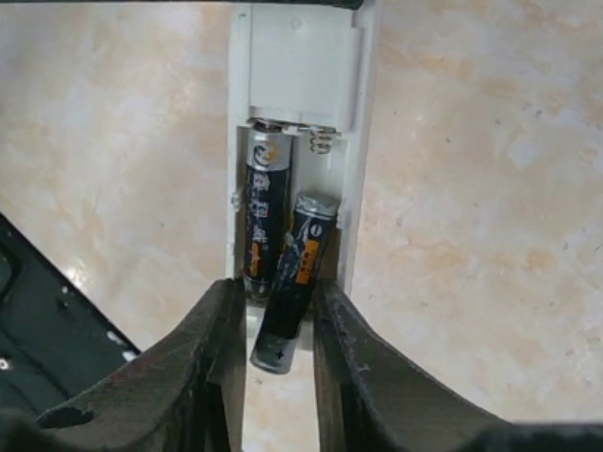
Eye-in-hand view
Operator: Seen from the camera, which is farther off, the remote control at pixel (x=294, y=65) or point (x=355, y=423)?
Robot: Of the pair the remote control at pixel (x=294, y=65) and point (x=355, y=423), the one farther out is the remote control at pixel (x=294, y=65).
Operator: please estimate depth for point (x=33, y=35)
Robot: Looking through the camera, point (x=33, y=35) is about 39.8cm away.
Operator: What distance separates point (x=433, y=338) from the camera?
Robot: From where the picture was taken, point (x=433, y=338) is about 34.8cm away.
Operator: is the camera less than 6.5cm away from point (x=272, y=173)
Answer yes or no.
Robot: no
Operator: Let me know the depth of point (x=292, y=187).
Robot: The camera sees point (x=292, y=187) at a depth of 13.9cm.
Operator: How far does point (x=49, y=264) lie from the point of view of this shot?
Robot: Seen from the camera, point (x=49, y=264) lies at a depth of 42.8cm.
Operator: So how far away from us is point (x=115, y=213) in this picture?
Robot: From the viewpoint of this photo, point (x=115, y=213) is 40.1cm away.
